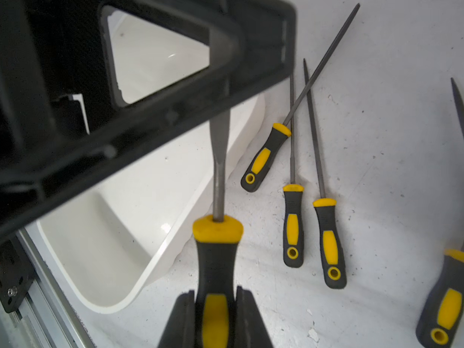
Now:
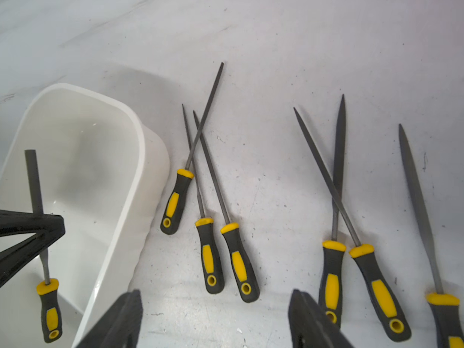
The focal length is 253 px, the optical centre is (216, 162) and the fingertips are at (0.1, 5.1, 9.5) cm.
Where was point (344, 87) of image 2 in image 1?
out of view
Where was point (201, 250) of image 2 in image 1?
[284, 218]
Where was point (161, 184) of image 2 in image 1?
[251, 135]
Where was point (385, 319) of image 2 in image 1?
out of view
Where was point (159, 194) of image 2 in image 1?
[246, 145]
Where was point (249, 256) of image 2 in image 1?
[341, 239]
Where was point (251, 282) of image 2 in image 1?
[341, 268]
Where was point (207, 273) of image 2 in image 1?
[289, 244]
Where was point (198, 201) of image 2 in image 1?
[290, 164]
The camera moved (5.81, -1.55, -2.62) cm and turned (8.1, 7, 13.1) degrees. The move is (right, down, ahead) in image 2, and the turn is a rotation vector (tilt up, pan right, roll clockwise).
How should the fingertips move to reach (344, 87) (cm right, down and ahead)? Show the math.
Same point in image 1: out of view, so can't triangulate
Estimated depth ≈ 22.9 cm
Right of the camera ≈ 11.6 cm
Down from the camera ≈ -6.3 cm
Offset = (right, down, depth) - fingertips = (11.6, -6.3, 22.9) - (0.1, 5.1, 9.5) = (11.5, -11.4, 13.4) cm
Is that point where the fingertips would close? no
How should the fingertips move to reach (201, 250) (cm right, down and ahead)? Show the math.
Same point in image 1: (284, 218)
Lens distortion: small
Without the rotation = (284, 218) rotated by (-8.1, -7, -13.1) degrees = (269, 241)
Disparity in x = 269 - 201 = 68 px
Pixels from centre = 269 - 216 = 53 px
Depth = (focal length * move right - pixels from centre * move ahead) / disparity = (253 * 5.81 - 53 * (-2.62)) / 68 = (1469.93 - (-138.86)) / 68 = 1608.79 / 68 = 23.7 cm
Right of the camera ≈ -1.4 cm
Down from the camera ≈ 7.7 cm
Offset = (right, down, depth) - fingertips = (-1.4, 7.7, 23.7) - (0.1, 5.1, 9.5) = (-1.5, 2.6, 14.2) cm
Is that point where the fingertips would close? no
